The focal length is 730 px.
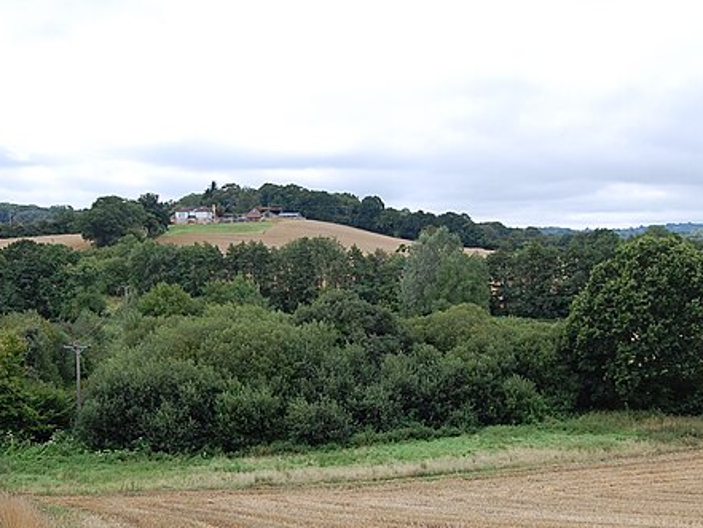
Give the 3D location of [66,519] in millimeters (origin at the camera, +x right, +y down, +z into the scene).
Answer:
(-5963, 5330, 14652)

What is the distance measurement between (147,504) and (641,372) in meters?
32.1

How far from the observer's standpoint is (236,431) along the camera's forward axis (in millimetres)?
38896

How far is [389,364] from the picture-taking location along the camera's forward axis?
4462cm

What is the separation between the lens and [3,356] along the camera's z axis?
4173 cm

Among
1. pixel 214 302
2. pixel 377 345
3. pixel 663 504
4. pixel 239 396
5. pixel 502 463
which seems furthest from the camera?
pixel 214 302

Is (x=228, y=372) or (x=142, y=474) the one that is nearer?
(x=142, y=474)

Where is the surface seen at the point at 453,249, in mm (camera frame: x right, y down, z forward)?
(10627, -1365, 76607)

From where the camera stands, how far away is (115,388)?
39.2 m

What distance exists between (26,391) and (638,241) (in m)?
38.2

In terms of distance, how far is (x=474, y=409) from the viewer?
145ft

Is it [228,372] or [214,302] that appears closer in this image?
[228,372]

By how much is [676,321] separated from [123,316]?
4306 centimetres

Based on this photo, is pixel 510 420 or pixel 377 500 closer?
pixel 377 500

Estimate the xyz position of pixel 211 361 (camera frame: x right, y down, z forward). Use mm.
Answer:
(-8334, 5806, 42493)

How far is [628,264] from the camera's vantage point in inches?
1770

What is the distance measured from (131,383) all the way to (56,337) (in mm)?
18243

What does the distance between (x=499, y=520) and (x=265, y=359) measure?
96.2 ft

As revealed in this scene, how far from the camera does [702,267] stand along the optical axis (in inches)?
1753

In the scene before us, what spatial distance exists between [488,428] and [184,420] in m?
17.7

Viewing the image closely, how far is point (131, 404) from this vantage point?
39027 millimetres

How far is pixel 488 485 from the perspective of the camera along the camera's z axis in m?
24.8

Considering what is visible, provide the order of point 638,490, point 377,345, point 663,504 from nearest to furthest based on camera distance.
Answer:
point 663,504, point 638,490, point 377,345
